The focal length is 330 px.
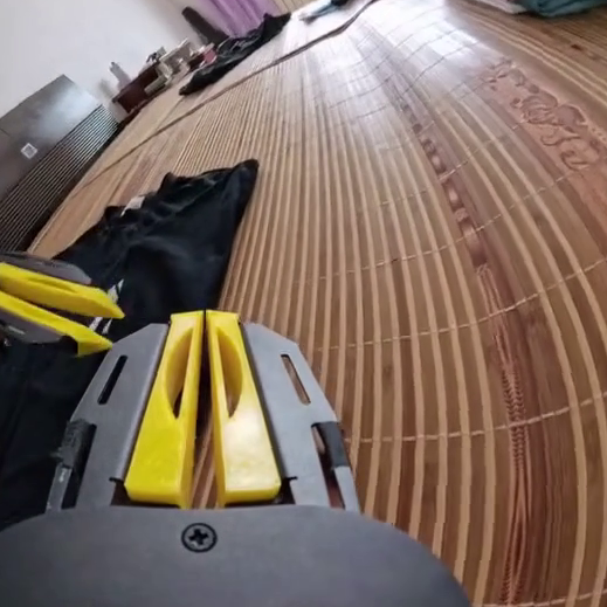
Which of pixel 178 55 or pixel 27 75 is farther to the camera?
pixel 178 55

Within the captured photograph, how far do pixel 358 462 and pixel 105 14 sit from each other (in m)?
3.765

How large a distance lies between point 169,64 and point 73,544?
283.4cm

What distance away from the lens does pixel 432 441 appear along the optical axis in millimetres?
170

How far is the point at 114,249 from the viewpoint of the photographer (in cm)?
49.6

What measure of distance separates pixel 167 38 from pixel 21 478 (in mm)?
4191

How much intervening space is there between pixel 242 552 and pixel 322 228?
0.952 feet

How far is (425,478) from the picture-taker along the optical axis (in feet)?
0.525

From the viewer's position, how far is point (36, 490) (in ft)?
0.804

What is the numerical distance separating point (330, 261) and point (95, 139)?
2.307 m

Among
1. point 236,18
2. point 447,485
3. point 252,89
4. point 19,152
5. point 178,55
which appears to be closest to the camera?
point 447,485

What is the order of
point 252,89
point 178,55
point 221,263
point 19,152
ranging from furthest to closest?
1. point 178,55
2. point 19,152
3. point 252,89
4. point 221,263

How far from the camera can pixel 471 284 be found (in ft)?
0.684

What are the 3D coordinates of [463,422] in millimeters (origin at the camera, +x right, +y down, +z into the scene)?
(90, 63, 168)

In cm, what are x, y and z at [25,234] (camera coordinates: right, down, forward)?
(-143.8, -35.5, 127.7)

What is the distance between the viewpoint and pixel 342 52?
55.8cm

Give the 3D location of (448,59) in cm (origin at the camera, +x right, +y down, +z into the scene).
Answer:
(21.0, -29.8, 34.3)

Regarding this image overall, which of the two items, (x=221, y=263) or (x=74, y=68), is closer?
(x=221, y=263)

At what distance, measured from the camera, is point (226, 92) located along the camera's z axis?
757mm

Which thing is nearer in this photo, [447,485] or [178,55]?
[447,485]

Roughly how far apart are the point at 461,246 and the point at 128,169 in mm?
917

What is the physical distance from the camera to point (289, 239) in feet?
1.065

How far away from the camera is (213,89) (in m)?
0.877
